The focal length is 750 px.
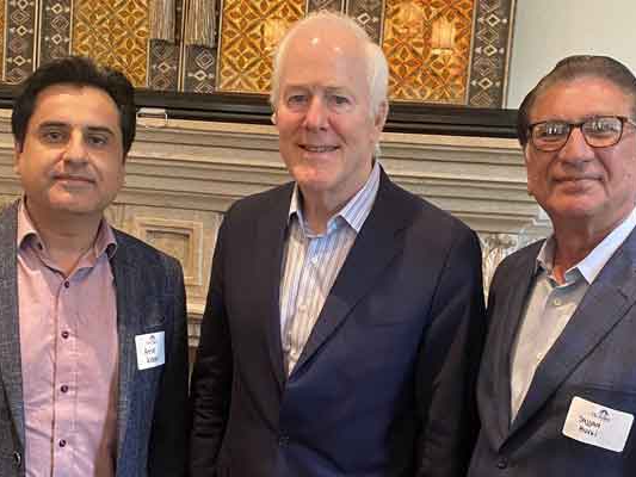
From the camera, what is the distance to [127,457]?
1.66m

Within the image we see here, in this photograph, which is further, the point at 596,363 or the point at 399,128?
the point at 399,128

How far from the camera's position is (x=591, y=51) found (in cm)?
289

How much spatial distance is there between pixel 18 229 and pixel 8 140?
1197 mm

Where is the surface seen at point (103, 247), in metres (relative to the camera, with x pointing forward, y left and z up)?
(1.71, 0.49, -0.02)

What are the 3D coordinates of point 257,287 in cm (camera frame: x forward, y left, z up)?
(171, 14, -11)

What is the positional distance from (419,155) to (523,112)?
931mm

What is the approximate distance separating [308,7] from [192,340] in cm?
128

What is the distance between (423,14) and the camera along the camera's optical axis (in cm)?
259

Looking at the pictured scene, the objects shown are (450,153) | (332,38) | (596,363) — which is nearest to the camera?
(596,363)

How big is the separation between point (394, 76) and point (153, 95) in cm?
84

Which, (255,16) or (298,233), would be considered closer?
(298,233)

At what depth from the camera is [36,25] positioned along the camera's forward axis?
280cm

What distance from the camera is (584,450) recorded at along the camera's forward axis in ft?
4.42

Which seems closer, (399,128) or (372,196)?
(372,196)

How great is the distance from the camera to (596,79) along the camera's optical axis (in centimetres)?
144

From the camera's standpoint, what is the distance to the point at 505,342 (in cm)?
158

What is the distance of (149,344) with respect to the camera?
5.71 feet

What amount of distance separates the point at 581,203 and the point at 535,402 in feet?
1.28

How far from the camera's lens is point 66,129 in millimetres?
1628

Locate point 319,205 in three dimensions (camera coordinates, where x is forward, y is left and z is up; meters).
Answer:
(1.71, 0.00, 0.07)

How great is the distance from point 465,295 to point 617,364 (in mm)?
385

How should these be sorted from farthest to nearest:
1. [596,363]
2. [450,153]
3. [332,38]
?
[450,153]
[332,38]
[596,363]
